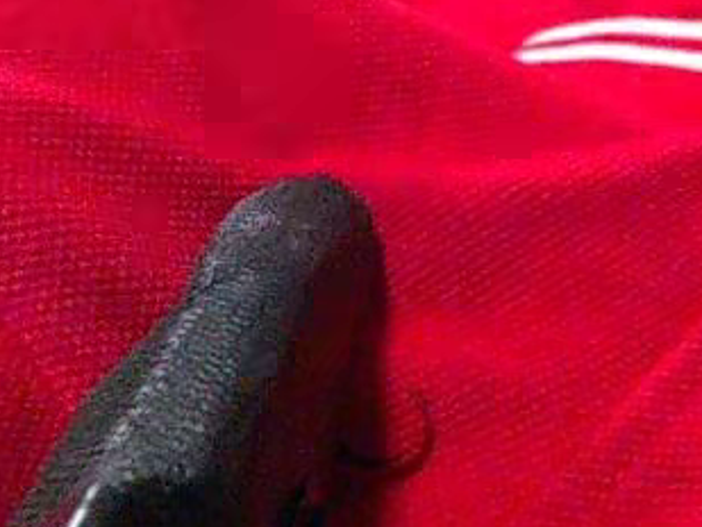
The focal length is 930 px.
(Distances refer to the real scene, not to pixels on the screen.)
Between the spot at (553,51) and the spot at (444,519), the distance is 9cm.
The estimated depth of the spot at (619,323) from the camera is 10cm.
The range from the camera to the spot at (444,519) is 9cm.
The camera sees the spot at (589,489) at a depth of 9cm.
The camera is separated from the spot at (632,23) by 15cm.
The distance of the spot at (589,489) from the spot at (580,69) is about 8cm.
